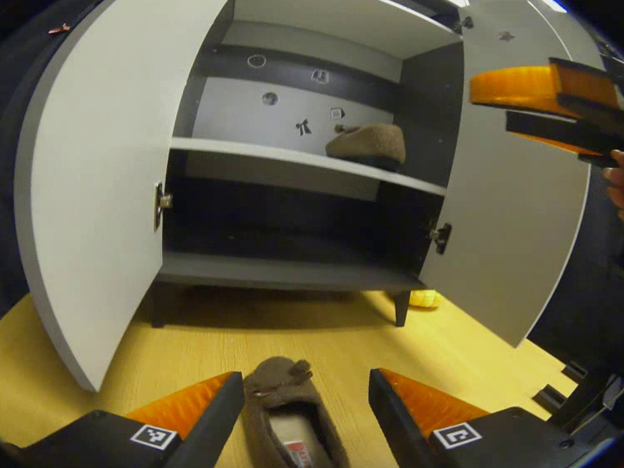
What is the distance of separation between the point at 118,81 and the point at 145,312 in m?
0.441

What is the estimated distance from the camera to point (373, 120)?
0.652 meters

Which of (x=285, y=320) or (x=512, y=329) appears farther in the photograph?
(x=285, y=320)

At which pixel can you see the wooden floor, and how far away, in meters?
[456,347], 0.466 meters

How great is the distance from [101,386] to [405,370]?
479mm

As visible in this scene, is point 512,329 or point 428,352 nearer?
point 512,329

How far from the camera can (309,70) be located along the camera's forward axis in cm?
56.8

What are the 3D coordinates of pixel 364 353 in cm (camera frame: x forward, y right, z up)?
(42.1, 9.5, -23.9)

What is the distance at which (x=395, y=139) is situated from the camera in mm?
383

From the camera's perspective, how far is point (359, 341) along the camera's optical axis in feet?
1.504

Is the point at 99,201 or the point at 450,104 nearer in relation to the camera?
the point at 99,201

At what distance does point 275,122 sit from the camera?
59.6cm

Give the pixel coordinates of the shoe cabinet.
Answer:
[307,5]

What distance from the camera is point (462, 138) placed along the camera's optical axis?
1.357ft

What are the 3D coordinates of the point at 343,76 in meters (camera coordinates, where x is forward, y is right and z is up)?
(0.593, 0.086, 0.477)

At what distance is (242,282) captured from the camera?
370mm

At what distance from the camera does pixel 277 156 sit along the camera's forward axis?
34.3cm

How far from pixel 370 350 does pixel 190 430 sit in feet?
1.393

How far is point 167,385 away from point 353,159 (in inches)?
19.49
